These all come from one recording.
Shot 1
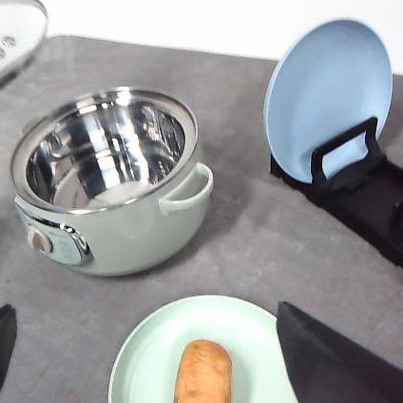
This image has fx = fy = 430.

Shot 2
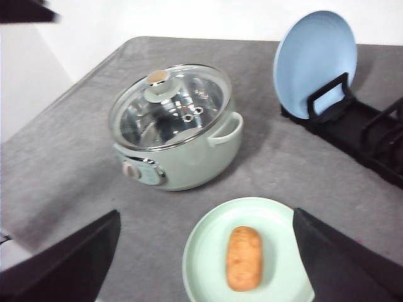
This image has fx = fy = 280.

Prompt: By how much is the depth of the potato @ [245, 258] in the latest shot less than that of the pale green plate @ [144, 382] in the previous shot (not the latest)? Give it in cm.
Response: 6.0 centimetres.

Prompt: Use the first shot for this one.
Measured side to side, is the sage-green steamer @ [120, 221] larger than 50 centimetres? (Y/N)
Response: N.

